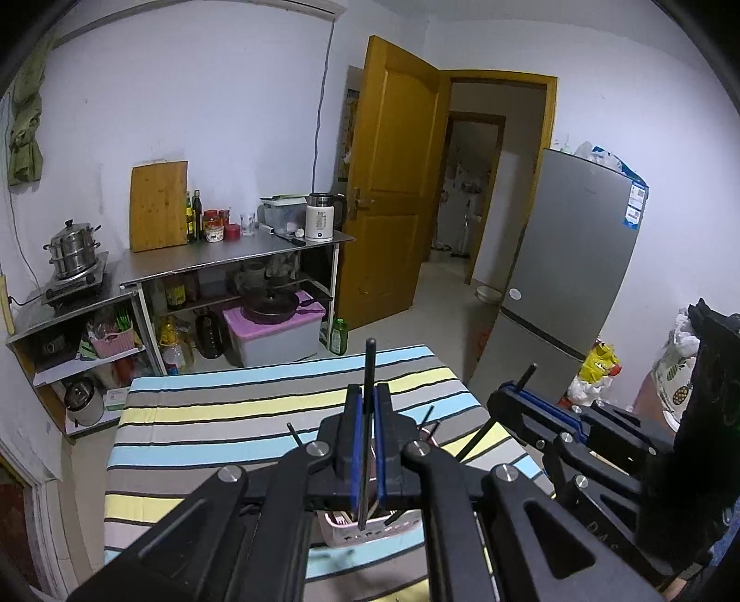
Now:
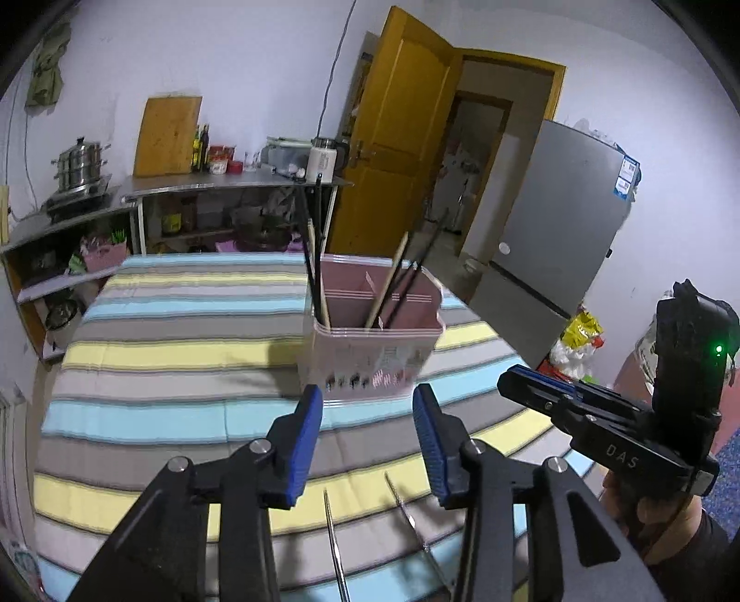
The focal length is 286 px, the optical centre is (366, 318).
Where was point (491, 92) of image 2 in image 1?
[483, 109]
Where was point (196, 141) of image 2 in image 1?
[188, 209]
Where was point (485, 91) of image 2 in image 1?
[476, 109]
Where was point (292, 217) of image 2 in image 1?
[297, 274]
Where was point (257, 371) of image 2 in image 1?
hidden
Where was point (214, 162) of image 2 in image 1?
[210, 230]
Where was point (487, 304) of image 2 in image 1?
[501, 350]
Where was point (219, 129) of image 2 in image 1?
[211, 191]
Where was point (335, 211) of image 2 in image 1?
[339, 268]
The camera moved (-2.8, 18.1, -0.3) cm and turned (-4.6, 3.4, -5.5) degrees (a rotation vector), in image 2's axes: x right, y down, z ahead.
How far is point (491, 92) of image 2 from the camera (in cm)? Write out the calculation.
Same point in image 1: (483, 109)
Lens distortion: too large to triangulate
Depth by eye ≈ 214.3 cm
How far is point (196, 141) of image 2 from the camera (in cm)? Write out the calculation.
Same point in image 1: (188, 209)
Lens distortion: too large to triangulate
Depth by eye ≈ 106.5 cm
